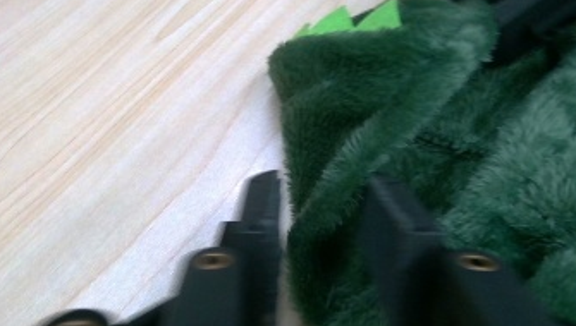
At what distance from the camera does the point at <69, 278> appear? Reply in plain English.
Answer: Close to 11.6 centimeters.
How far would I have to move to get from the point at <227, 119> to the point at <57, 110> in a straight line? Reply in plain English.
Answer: Around 6.8 centimeters.
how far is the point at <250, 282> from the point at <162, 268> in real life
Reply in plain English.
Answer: Just about 5.8 centimeters.
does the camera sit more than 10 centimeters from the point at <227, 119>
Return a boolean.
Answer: True
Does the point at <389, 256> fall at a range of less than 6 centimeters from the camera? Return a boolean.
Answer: False
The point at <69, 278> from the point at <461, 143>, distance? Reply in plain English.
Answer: Best guess: 12.5 centimeters.
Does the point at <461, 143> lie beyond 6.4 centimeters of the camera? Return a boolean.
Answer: True
